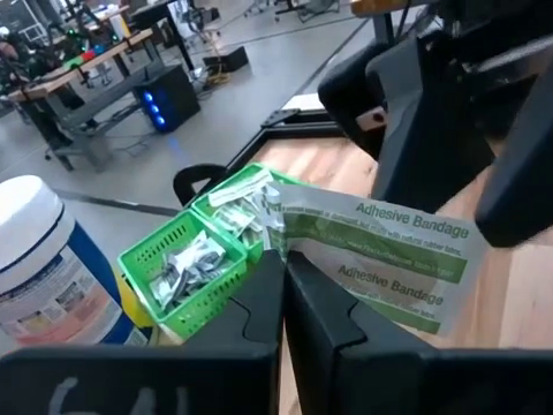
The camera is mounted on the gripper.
### Give me the direct distance from the surface at (8, 186) to the surface at (227, 135). I need it in centimeters. Reply in plain English.
The distance separating the surface at (8, 186) and the surface at (227, 135) is roughly 284.7 centimeters.

### How far apart, point to point, are the surface at (358, 285) and the surface at (92, 55), in centimeters? Reply in plain English.
The distance separating the surface at (358, 285) and the surface at (92, 55) is roughly 374.2 centimeters.

### What's the camera's distance to the surface at (358, 285), in centimeters? Reply in plain English.
The distance between the lens and the surface at (358, 285) is 10.2 centimeters.

### Depth estimate for the surface at (21, 95), please. I need it in centimeters. Reply in plain English.
Looking through the camera, the surface at (21, 95) is about 302.4 centimeters away.

### Which of the surface at (43, 340) and the surface at (543, 352) is the camera farther from? Reply in plain English.
Of the pair the surface at (43, 340) and the surface at (543, 352), the one farther out is the surface at (43, 340).

### At what distance from the camera does the surface at (8, 186) appear, in centimeters? Reply in plain English.
In camera coordinates, the surface at (8, 186) has a depth of 30.9 centimeters.

